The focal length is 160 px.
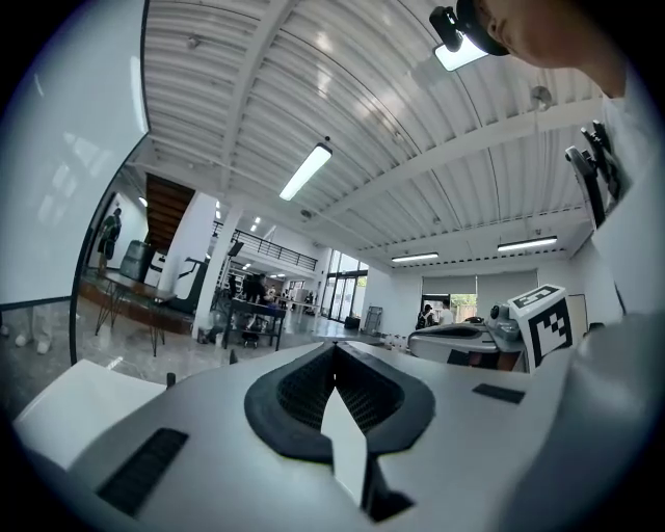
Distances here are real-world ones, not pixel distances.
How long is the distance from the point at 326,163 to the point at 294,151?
1.542ft

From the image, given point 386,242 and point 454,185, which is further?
point 386,242

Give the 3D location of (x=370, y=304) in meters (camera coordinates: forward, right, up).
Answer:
(5.477, 1.331, -1.440)

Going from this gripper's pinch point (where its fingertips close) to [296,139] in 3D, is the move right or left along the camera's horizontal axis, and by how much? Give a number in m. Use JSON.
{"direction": "left", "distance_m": 0.465}

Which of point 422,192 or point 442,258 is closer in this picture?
point 422,192

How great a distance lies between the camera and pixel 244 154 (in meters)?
1.897

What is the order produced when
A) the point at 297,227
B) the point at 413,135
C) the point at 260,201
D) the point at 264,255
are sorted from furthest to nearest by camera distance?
1. the point at 264,255
2. the point at 297,227
3. the point at 260,201
4. the point at 413,135

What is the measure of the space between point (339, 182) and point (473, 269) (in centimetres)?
445.8

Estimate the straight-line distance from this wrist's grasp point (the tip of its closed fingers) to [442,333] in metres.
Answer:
0.148

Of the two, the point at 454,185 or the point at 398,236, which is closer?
the point at 454,185

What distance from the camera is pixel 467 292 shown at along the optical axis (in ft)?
12.732

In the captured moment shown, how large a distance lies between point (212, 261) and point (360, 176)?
291.2 centimetres

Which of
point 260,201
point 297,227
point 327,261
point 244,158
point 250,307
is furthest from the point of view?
point 327,261

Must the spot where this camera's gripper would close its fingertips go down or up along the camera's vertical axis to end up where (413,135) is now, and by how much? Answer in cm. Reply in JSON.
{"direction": "up", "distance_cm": 143.7}

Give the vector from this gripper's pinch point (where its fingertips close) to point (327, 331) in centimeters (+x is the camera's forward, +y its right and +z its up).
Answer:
(427.9, -17.1, -191.1)

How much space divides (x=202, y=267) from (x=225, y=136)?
243.4cm

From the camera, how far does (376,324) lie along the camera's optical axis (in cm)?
517.4

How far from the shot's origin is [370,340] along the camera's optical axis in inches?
183.58

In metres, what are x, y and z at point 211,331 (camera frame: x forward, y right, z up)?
(2.215, -2.123, -1.169)

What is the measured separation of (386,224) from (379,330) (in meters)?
3.704

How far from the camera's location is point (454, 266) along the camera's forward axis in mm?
4135

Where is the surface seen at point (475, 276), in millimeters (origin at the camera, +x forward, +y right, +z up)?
(3768, 4256, -357)

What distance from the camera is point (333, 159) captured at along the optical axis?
1862 mm

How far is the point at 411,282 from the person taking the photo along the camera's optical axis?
494.6 centimetres

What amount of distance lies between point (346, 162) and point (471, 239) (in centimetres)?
310.1

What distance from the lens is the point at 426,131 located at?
46.95 inches

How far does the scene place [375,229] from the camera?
3.457m
